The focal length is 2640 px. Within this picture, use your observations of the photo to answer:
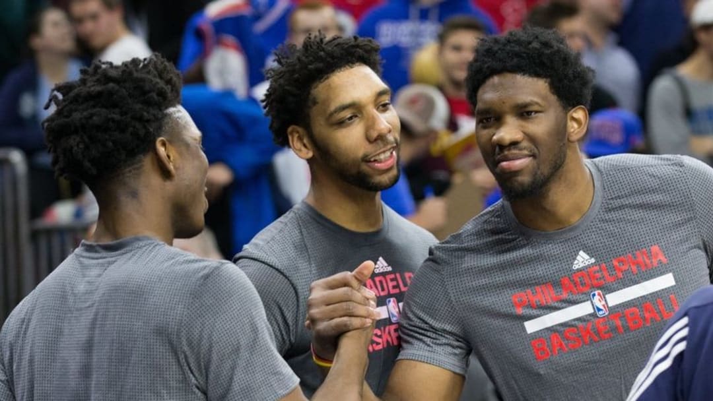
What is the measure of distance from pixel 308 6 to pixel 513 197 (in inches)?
315

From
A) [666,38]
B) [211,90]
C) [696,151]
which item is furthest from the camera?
[666,38]

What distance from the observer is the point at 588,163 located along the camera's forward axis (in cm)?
902

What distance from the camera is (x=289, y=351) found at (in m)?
8.52

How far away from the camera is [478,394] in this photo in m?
12.7

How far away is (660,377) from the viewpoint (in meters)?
6.22

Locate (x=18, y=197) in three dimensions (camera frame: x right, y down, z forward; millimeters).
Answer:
(-1997, -18, 15633)

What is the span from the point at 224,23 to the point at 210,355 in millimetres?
9546

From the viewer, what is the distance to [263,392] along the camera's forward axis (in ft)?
23.0

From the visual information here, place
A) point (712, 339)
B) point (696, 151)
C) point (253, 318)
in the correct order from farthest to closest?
point (696, 151) → point (253, 318) → point (712, 339)

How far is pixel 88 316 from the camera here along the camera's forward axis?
282 inches

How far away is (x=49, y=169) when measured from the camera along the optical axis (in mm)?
17891

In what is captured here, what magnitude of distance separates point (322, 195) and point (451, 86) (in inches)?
300

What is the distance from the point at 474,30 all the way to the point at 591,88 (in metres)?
8.09

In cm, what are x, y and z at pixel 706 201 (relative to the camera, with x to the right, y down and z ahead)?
(115, 0, 869)

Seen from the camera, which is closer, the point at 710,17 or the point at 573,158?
the point at 573,158

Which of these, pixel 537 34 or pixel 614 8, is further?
pixel 614 8

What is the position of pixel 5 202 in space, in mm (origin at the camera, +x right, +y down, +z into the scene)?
(-2072, 10, 15609)

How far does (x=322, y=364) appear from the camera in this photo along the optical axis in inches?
315

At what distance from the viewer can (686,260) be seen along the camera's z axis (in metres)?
8.52

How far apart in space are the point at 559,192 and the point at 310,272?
0.86 m

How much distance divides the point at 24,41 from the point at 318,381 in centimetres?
1150

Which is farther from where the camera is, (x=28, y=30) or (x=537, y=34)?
(x=28, y=30)
